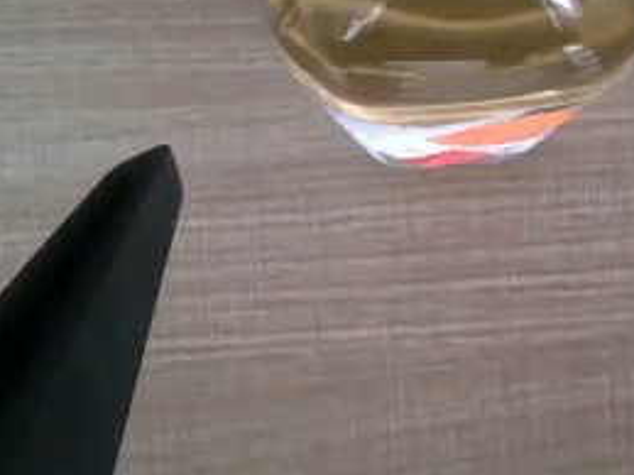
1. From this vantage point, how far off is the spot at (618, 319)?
approximately 24.0 cm
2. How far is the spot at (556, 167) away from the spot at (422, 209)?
approximately 4.4 cm
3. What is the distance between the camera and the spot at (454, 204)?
approximately 24.8 cm
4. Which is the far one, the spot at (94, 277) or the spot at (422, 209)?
the spot at (422, 209)
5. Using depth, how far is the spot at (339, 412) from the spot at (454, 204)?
approximately 7.4 cm
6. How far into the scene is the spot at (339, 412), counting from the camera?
approximately 25.2 cm
